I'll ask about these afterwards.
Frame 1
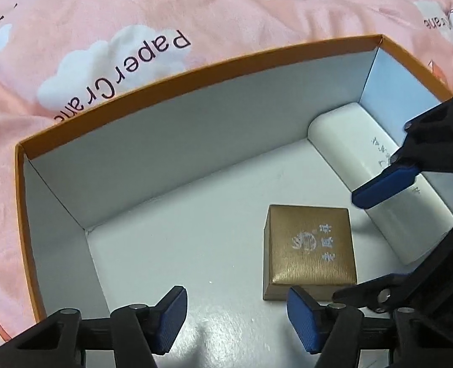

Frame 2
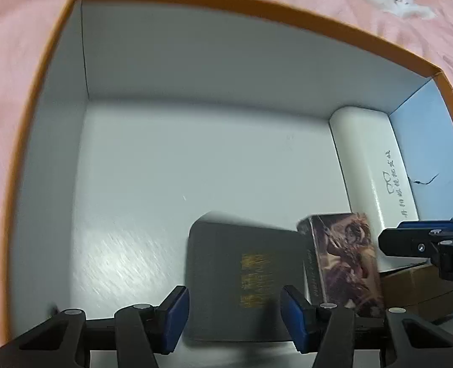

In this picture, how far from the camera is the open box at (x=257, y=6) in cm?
approximately 18.5 cm

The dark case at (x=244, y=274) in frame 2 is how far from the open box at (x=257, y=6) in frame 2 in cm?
approximately 16.9 cm

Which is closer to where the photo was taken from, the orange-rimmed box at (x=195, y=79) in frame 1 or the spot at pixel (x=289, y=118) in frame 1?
the orange-rimmed box at (x=195, y=79) in frame 1

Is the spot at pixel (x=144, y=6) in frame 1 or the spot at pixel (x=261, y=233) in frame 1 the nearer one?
the spot at pixel (x=261, y=233) in frame 1

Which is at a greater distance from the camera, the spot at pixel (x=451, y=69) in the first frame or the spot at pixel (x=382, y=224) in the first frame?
the spot at pixel (x=451, y=69) in the first frame

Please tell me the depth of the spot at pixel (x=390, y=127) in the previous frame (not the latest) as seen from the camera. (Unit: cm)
approximately 27.5 cm

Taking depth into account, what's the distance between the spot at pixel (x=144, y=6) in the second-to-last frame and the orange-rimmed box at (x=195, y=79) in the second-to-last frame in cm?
approximately 18.2 cm

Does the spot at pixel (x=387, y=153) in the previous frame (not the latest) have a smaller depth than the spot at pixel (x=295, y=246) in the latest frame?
no

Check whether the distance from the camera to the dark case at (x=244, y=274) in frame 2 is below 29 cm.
yes

